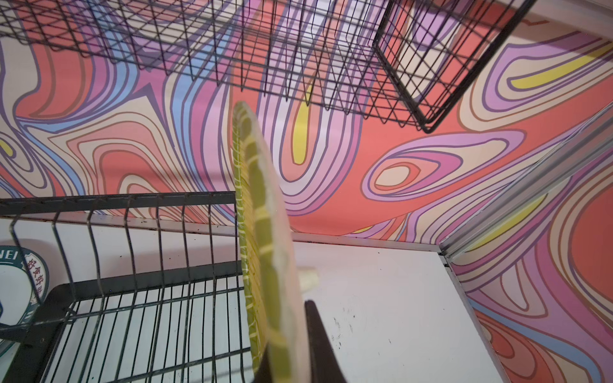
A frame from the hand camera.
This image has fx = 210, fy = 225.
The depth at the spot at (400, 260) is 0.512 m.
Looking through the camera, the spot at (162, 35) is about 0.263 m away.
Out of the spot at (58, 171) and the spot at (437, 260), the one further from the camera is the spot at (437, 260).
For the spot at (103, 324) versus the spot at (547, 182), closer to the camera is the spot at (103, 324).
The spot at (443, 251) lies at roughly 0.579 m from the camera.
Taking depth into account, the spot at (400, 260) and the spot at (443, 251) are 0.164 m apart.
